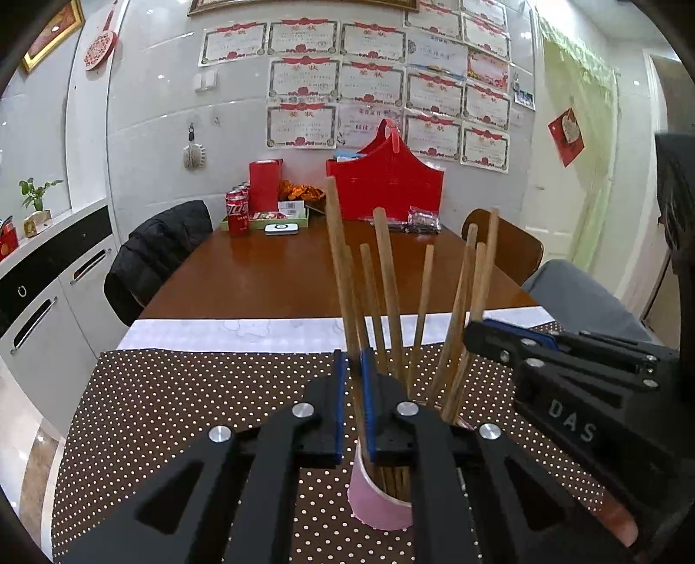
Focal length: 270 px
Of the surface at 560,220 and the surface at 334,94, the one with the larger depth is the surface at 560,220.
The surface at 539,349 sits 9.0 cm from the camera.
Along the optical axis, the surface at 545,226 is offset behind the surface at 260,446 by 129.3 cm.
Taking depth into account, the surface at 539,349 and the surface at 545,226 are 178.7 cm apart.
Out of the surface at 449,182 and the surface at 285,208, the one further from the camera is the surface at 449,182.
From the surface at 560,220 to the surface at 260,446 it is 200.5 cm.
